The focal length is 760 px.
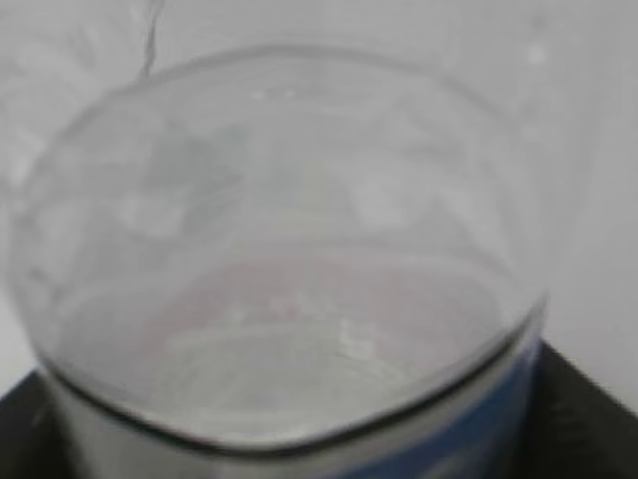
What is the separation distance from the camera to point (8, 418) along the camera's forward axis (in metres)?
0.088

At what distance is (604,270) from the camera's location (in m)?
0.312

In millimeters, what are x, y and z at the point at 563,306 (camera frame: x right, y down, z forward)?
(104, 28, 329)

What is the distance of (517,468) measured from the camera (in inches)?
4.03

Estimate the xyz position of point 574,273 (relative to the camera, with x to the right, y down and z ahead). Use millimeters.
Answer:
(106, 14, 321)

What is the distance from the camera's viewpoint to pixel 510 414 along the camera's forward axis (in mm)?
103

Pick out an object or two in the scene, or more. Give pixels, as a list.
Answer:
- bottle (284, 326)

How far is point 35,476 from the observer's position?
0.274 feet

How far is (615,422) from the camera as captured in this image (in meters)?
0.088

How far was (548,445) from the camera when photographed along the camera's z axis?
91 mm

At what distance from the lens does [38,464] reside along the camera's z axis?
0.277 feet
